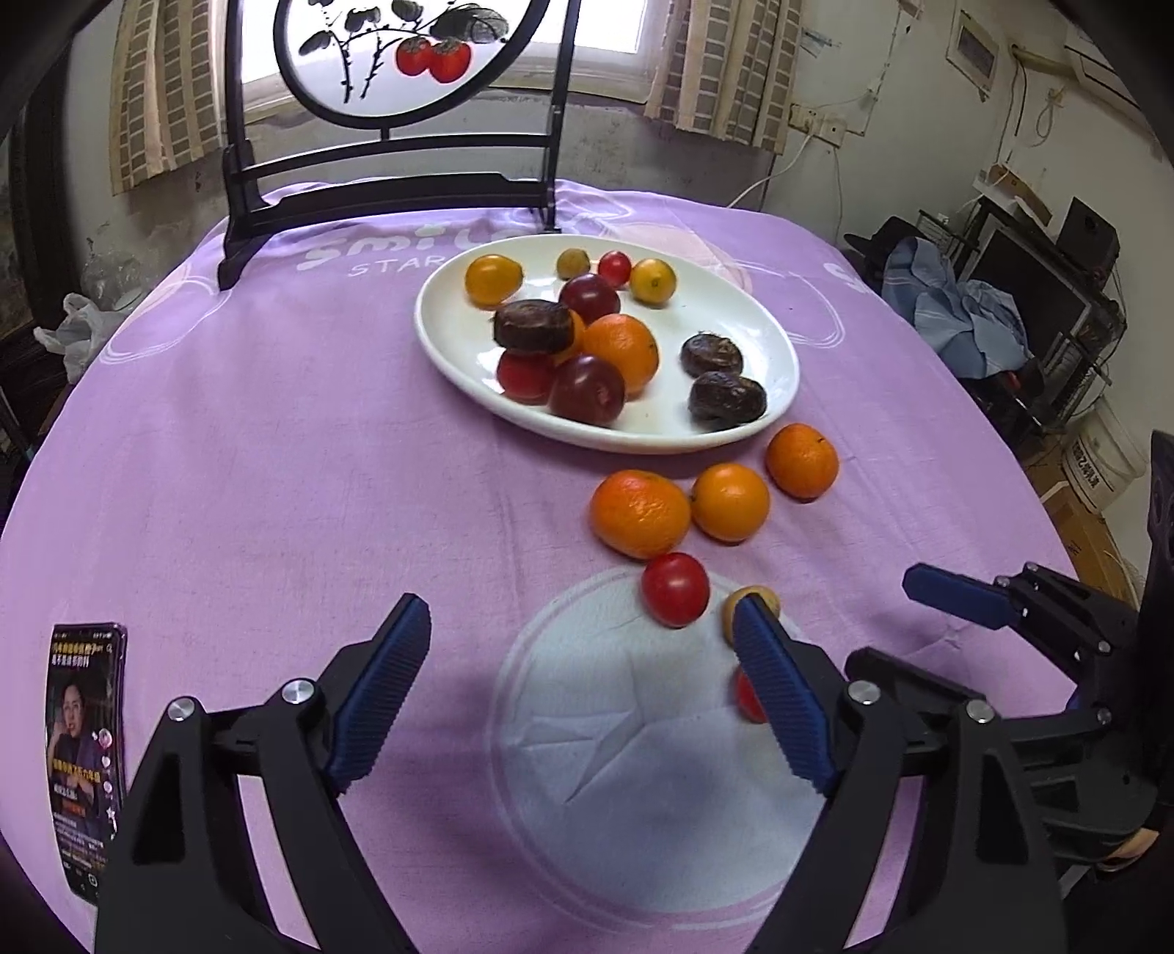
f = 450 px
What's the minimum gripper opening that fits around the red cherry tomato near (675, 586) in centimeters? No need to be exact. 3
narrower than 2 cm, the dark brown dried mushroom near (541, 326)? No
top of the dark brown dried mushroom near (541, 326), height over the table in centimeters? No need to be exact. 6
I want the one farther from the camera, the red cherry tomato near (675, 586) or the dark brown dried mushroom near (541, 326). dark brown dried mushroom
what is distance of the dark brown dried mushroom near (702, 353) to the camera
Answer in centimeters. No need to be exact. 27
